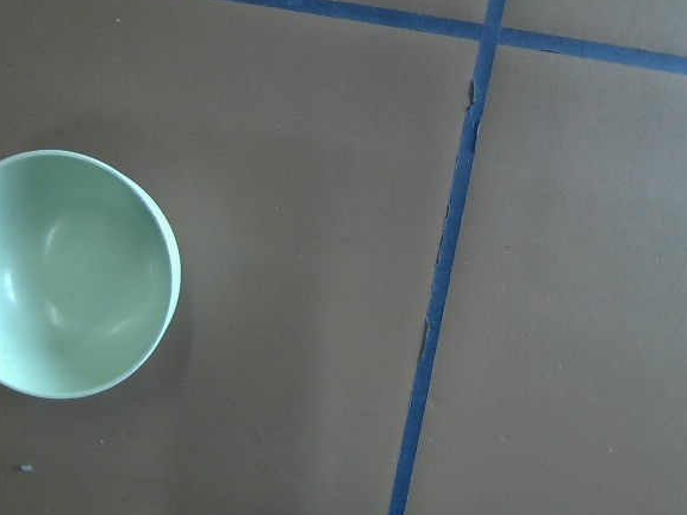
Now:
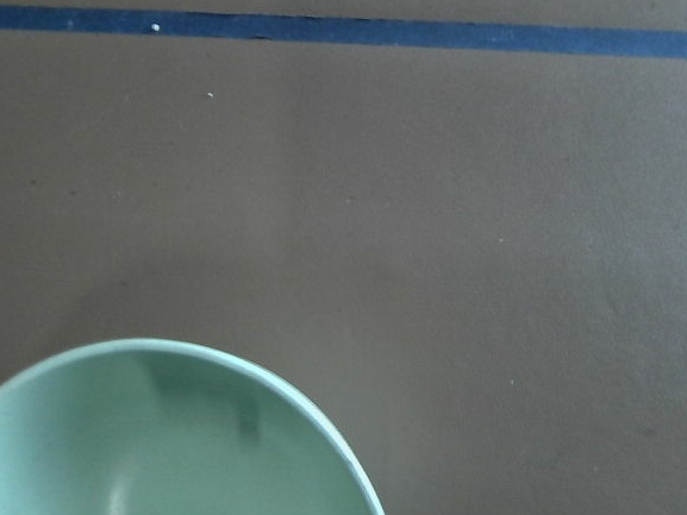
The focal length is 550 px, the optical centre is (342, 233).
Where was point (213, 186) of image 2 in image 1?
[116, 77]
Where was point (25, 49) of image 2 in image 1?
out of view
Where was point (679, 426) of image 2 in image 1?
[363, 239]
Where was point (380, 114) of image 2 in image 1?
[218, 43]
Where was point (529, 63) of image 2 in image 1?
[308, 21]
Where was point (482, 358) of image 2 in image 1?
[262, 193]
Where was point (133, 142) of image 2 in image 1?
[70, 45]
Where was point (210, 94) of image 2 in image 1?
[117, 19]
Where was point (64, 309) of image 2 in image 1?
[25, 143]
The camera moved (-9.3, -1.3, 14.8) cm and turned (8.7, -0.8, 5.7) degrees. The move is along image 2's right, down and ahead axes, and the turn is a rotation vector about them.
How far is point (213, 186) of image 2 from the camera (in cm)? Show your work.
In image 1: (116, 77)
Lens distortion: small
With the camera's turn undone = (116, 77) rotated by (-8.7, 0.8, -5.7) degrees = (121, 186)
Shift in x = 121 - 213 = -92 px
Pixels from centre = 121 - 342 = -221 px
Depth = (focal length * move right - pixels from centre * move ahead) / shift = (550 * (-9.3) - (-221) * 14.8) / (-92) = (-5115 - (-3270.8)) / (-92) = -1844.2 / (-92) = 20.0 cm
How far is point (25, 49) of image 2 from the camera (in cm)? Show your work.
In image 1: out of view, so can't triangulate
Depth ~ 21.4 cm
